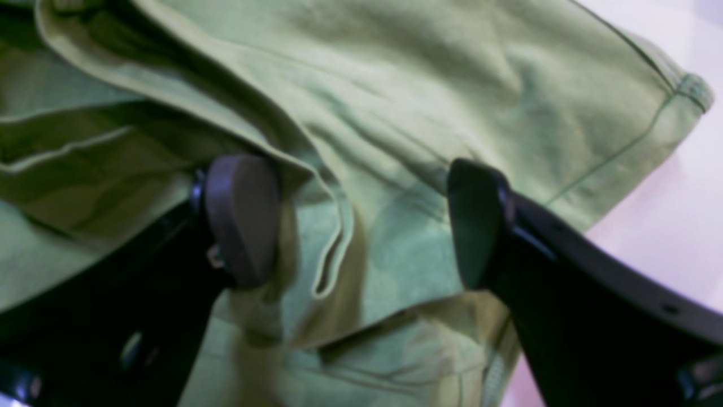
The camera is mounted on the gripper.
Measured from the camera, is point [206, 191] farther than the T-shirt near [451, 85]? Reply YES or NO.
NO

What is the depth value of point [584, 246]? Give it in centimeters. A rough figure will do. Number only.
6

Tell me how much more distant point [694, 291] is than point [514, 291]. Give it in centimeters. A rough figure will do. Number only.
10

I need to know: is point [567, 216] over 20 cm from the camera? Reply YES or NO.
NO

